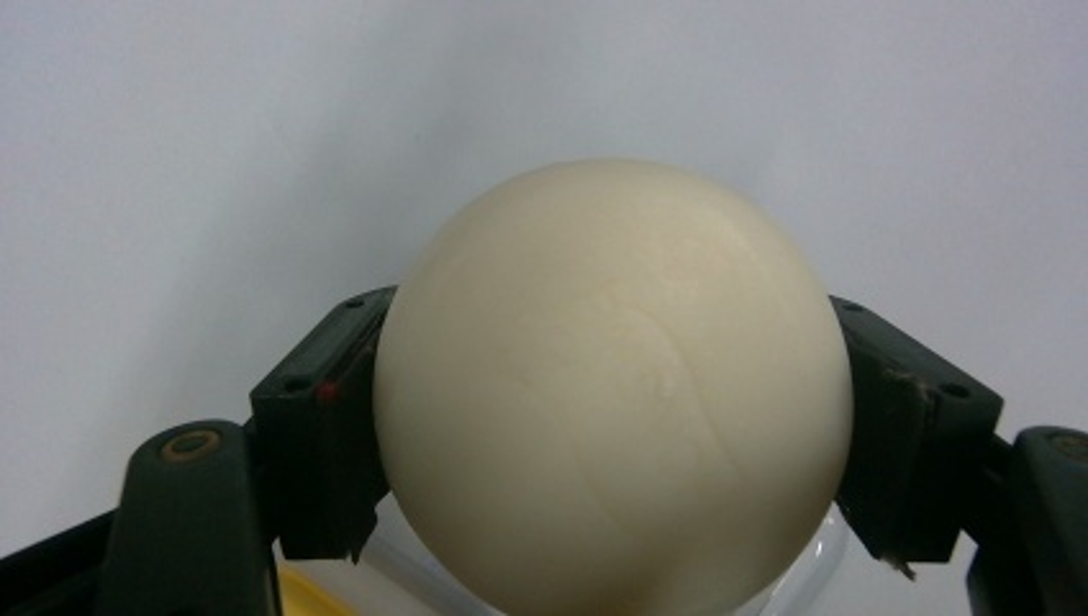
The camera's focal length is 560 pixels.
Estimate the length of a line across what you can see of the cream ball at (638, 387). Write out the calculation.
Real size ≈ 6.5 cm
Edges: (375, 387), (850, 387)
Apparent size = 850 − 375 = 475 px
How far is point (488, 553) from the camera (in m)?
0.072
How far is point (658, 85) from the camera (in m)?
0.163
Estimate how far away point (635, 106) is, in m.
0.163
